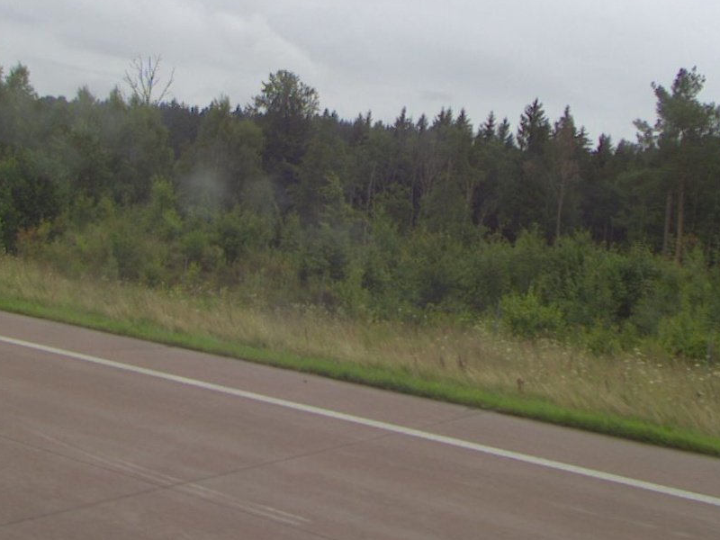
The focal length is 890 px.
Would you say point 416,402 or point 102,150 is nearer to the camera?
point 416,402

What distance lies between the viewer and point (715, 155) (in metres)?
72.9

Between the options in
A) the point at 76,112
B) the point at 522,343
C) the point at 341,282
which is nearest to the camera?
the point at 522,343

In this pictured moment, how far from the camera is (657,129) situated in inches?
3208

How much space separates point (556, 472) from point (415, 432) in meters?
1.54

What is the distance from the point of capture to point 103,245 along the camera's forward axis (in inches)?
1363

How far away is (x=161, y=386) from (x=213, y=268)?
2686 cm

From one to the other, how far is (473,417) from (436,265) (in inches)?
939

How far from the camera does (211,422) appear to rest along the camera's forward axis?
8081mm

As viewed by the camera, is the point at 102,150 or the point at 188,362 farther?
the point at 102,150

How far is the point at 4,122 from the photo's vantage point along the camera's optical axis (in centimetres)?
6505

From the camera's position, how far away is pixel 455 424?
33.0 ft

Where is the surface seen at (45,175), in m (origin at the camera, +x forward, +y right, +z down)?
(40.40, -14.78, -4.27)

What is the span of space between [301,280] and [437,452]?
27.8 metres

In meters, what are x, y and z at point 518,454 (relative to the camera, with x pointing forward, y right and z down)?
(8.83, 1.51, 1.72)

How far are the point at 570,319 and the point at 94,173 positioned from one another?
38980 millimetres

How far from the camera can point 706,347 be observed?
26.4m

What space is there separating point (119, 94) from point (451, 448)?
71.3 m

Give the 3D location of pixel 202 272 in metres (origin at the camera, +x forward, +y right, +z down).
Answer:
(35.91, -6.53, 0.11)

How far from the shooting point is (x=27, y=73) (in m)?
71.3

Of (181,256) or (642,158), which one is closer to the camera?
(181,256)

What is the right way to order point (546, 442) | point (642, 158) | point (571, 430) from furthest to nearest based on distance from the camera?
point (642, 158) > point (571, 430) > point (546, 442)

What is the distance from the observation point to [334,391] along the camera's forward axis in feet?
37.6
